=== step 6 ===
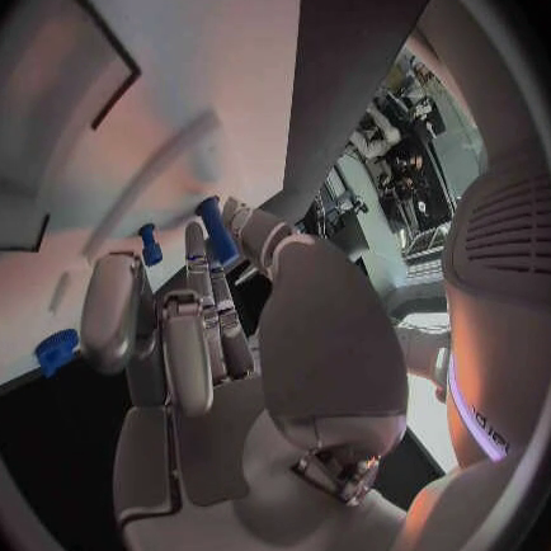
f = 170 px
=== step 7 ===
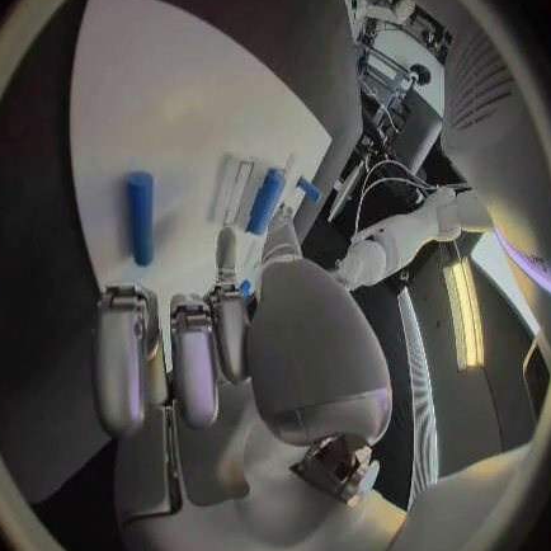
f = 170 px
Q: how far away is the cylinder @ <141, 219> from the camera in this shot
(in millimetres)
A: 72 mm
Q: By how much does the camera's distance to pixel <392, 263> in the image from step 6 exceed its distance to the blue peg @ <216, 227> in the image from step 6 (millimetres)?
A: 2665 mm
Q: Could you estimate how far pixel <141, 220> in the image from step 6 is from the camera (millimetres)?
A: 84 mm
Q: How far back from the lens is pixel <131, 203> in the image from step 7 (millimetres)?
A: 67 mm
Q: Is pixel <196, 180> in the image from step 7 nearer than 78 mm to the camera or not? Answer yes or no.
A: no
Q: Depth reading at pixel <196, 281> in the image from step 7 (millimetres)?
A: 195 mm
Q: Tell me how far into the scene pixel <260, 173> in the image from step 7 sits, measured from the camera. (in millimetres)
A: 153 mm
